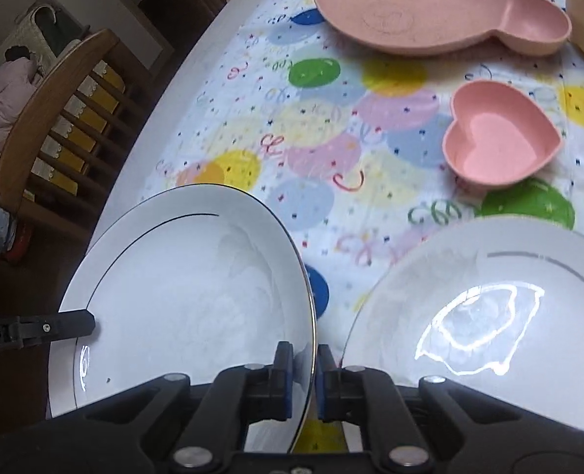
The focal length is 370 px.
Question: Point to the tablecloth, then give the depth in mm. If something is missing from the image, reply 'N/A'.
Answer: x=359, y=162, 223 millimeters

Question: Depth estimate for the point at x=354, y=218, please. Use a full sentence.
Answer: The distance from the camera to the point at x=354, y=218 is 208 millimeters.

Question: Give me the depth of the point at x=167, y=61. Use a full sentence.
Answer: From where the picture was taken, the point at x=167, y=61 is about 2013 millimeters away.

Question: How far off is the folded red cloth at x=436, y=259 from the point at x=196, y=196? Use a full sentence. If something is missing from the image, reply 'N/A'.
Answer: N/A

